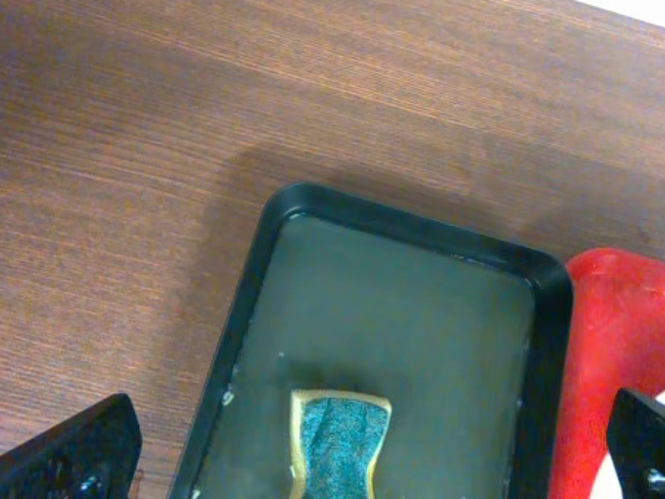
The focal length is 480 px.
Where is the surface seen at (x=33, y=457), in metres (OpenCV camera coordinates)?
(-0.043, 0.030, 0.072)

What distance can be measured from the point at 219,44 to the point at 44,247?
0.177m

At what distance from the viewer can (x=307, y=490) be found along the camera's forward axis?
249 millimetres

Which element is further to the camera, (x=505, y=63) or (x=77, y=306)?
(x=505, y=63)

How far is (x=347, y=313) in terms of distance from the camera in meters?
0.297

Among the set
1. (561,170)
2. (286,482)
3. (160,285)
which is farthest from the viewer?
(561,170)

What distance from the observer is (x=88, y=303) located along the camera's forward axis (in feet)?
0.959

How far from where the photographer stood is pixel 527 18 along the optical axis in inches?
14.69

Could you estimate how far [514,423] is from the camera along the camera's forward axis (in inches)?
11.20

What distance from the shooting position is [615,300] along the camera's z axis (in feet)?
1.018

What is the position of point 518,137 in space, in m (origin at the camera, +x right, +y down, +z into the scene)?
(0.139, -0.084, 0.343)

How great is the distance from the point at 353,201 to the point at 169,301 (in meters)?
0.125

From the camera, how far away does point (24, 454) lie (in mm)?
73

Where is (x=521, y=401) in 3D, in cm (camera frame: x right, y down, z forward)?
(11.8, 9.5, 28.7)

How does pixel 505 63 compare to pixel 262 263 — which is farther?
pixel 505 63

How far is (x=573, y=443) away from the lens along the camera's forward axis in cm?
28.4

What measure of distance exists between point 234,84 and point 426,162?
144 millimetres

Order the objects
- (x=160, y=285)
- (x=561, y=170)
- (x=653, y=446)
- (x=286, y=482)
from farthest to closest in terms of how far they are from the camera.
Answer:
(x=561, y=170)
(x=160, y=285)
(x=286, y=482)
(x=653, y=446)

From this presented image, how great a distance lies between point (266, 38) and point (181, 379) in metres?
0.240

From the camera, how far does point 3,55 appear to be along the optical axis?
332 mm

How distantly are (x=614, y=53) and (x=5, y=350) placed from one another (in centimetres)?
47.7

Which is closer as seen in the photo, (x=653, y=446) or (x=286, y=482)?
(x=653, y=446)

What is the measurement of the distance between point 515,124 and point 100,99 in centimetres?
29.0
